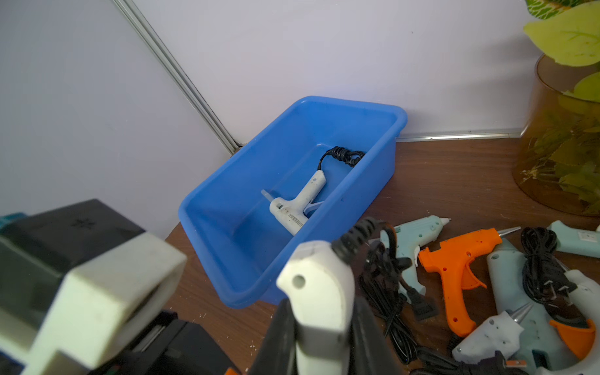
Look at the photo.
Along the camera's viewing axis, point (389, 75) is 42.9 cm out.
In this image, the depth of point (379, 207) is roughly 42.1 cm.
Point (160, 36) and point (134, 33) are 6.1 cm apart.
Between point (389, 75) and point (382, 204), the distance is 24.1 cm.
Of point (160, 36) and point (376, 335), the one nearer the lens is point (376, 335).
